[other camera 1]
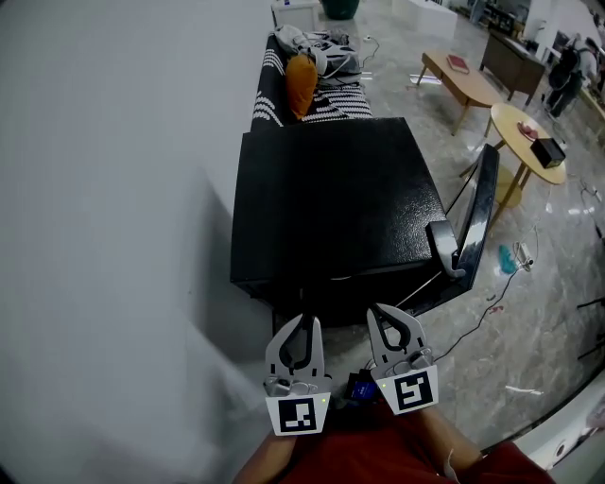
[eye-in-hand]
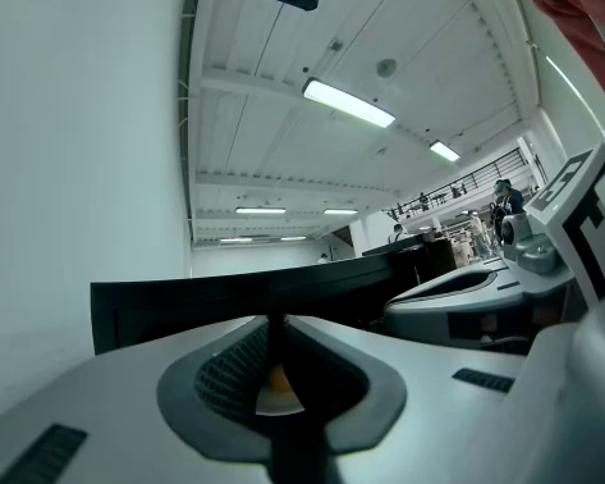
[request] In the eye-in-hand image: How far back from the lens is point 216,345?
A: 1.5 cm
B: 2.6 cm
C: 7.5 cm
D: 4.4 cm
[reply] C
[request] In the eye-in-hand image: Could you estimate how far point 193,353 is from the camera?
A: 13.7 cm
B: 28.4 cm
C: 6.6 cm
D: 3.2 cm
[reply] C
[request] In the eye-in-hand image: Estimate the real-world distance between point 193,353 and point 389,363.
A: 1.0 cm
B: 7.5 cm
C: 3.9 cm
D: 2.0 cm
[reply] B
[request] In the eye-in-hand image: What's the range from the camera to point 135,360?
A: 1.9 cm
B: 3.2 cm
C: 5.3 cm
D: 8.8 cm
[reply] C
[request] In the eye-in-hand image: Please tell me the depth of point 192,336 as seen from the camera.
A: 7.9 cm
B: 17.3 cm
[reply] A
